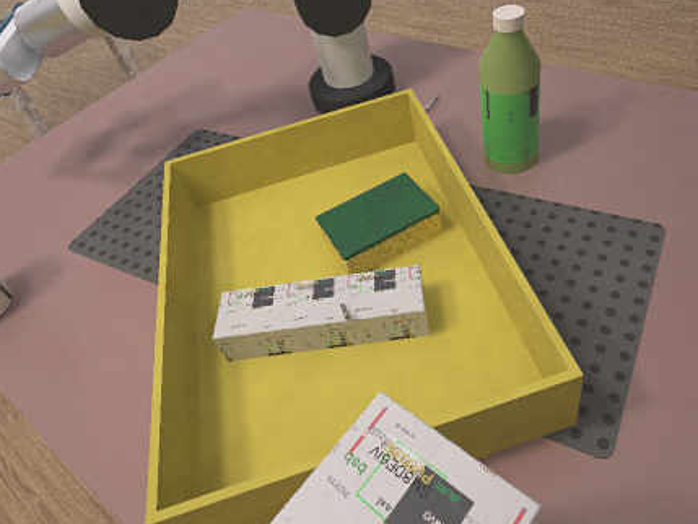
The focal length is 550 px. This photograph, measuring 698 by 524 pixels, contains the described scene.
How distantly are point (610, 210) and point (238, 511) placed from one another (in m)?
0.438

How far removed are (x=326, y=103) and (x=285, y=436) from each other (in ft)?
1.497

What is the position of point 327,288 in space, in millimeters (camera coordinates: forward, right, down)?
(511, -18, 24)

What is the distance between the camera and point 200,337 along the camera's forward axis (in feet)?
1.836

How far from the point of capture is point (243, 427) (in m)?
0.487

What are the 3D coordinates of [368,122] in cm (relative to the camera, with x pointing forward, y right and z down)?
(65.5, 2.4, -16.8)

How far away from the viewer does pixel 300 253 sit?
605 millimetres

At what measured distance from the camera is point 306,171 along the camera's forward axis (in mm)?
689

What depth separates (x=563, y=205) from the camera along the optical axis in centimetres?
56.8

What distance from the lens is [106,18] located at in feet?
1.830

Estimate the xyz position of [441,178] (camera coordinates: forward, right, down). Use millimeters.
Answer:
(598, 103, -93)

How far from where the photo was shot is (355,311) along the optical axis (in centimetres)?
48.8

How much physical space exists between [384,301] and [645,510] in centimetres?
24.2

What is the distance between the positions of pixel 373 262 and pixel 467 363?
14.3 centimetres

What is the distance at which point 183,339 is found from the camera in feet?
1.701

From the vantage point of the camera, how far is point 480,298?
514 millimetres
